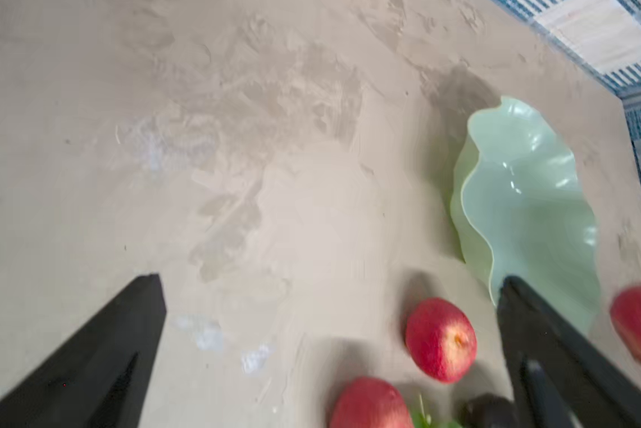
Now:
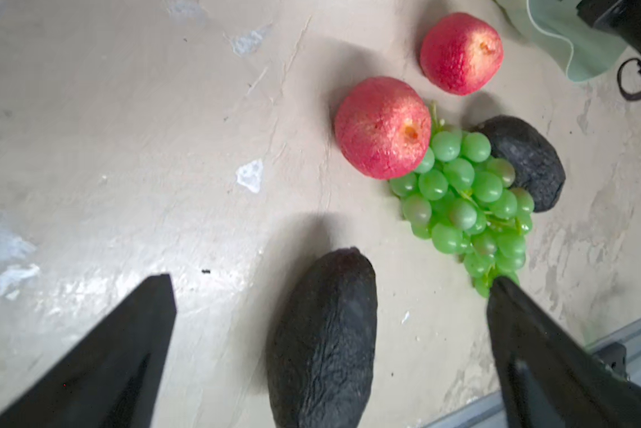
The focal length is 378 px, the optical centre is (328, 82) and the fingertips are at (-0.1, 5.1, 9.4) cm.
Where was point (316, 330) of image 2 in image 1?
out of view
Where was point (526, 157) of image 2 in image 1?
out of view
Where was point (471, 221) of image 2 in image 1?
out of view
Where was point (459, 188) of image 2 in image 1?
out of view
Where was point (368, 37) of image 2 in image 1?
[359, 328]
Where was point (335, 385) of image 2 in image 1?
out of view
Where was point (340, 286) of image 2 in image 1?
out of view
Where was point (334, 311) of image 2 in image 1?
out of view
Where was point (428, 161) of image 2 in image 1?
out of view
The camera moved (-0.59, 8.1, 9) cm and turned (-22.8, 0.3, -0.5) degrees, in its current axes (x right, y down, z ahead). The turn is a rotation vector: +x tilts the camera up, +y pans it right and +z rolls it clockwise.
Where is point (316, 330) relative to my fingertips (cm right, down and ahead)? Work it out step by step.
Same point in image 1: out of view, so can't triangulate
Estimated depth ≈ 19.2 cm
Right of the camera ≈ -0.6 cm
Down from the camera ≈ 11.8 cm
From the fingertips = (right, down, depth) − fingertips = (-0.6, 11.8, 19.2) − (-0.1, 5.1, 9.4) = (-0.5, 6.7, 9.8) cm
Between the fingers? no
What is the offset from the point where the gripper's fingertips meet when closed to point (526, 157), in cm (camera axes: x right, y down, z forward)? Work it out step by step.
Same point in image 1: out of view, so can't triangulate
Estimated depth ≈ 28.8 cm
Right of the camera ≈ 15.2 cm
Down from the camera ≈ 5.4 cm
From the fingertips = (right, down, depth) − fingertips = (15.2, 5.4, 28.8) − (-0.1, 5.1, 9.4) = (15.3, 0.3, 19.4) cm
Between the fingers? no
